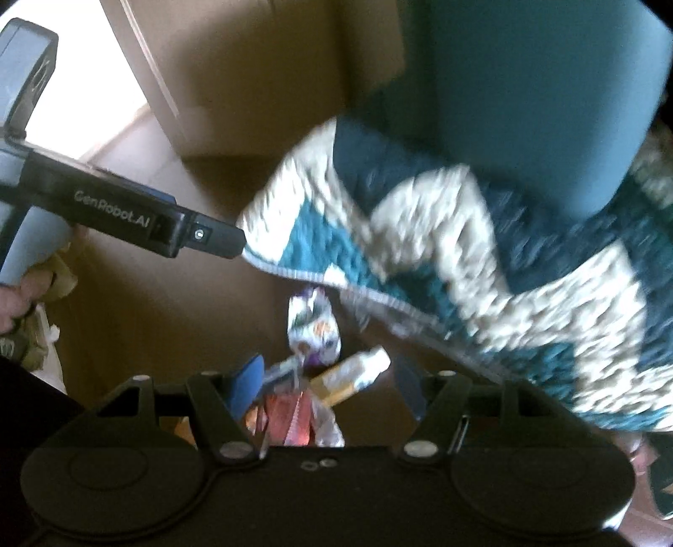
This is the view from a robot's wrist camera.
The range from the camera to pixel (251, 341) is 620 mm.
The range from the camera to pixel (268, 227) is 349 mm.
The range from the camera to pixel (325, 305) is 599 mm.
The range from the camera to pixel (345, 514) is 40 mm.
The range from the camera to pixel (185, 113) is 894 mm.
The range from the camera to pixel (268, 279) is 699 mm.
